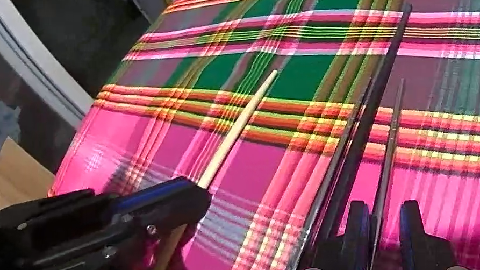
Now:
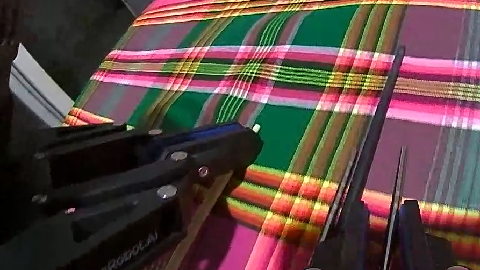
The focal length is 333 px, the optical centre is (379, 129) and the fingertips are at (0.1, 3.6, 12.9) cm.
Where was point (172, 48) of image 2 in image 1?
[205, 24]
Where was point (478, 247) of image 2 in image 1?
[473, 143]
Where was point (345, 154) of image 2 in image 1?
[362, 82]
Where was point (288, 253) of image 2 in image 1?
[311, 161]
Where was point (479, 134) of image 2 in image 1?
[471, 61]
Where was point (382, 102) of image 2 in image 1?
[392, 45]
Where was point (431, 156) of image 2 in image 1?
[432, 79]
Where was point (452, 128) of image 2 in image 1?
[449, 58]
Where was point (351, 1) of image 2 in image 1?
out of view
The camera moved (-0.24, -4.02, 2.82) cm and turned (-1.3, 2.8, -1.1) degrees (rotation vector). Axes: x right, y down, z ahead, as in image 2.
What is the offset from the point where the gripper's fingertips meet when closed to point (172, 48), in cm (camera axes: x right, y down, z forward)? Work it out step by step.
Same point in image 1: (205, 24)
Lens distortion: too large to triangulate
Depth by eye ≈ 23.8 cm
Right of the camera ≈ -17.7 cm
Down from the camera ≈ -6.9 cm
Offset = (right, down, depth) − fingertips = (-17.7, -6.9, 23.8) − (0.1, 3.6, 12.9) = (-17.8, -10.5, 10.9) cm
Would closing now pinch that exact spot? no
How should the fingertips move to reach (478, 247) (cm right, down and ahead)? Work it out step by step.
Same point in image 1: (473, 143)
Lens distortion: too large to triangulate
Depth by eye ≈ 11.3 cm
Right of the camera ≈ 3.7 cm
Down from the camera ≈ 4.4 cm
Offset = (right, down, depth) − fingertips = (3.7, 4.4, 11.3) − (0.1, 3.6, 12.9) = (3.6, 0.8, -1.6) cm
Would closing now pinch that exact spot? maybe
